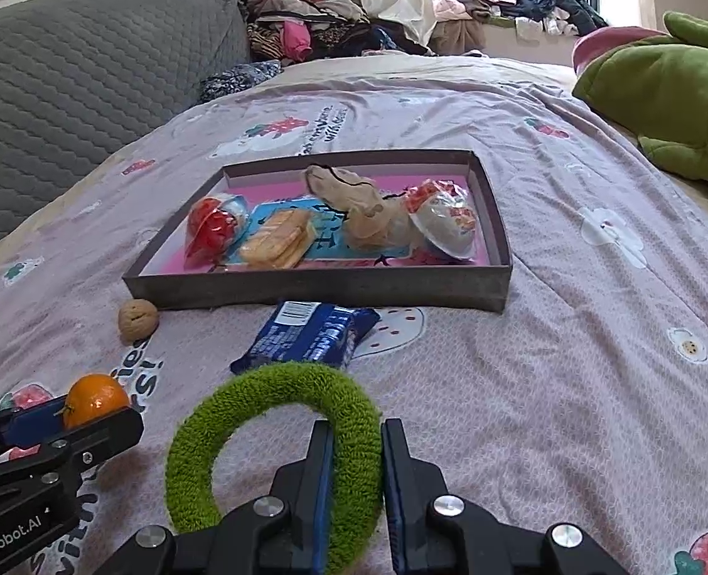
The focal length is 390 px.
From where the picture was taken, the spot at pixel 171,280 is about 274 mm away.
From where the picture was taken, the spot at pixel 194,216 is about 315 mm away.
From where the picture was taken, the spot at pixel 155,344 is about 260 mm away.
From where the picture was taken, the spot at pixel 135,45 is about 889 mm away.
From where the picture was taken, the spot at pixel 445,152 is about 405 mm away.
From where the picture was taken, the spot at pixel 118,570 is about 46 mm away.
